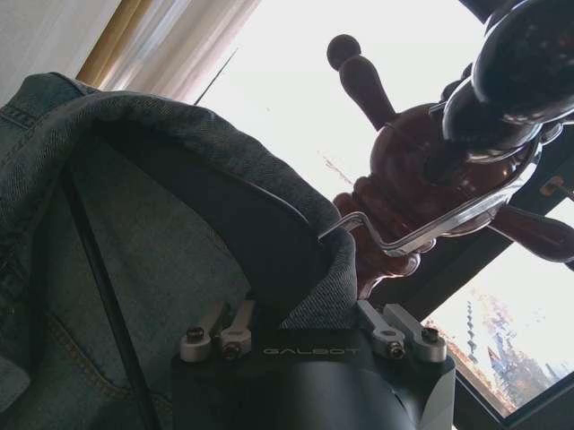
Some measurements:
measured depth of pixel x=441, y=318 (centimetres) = 111.6
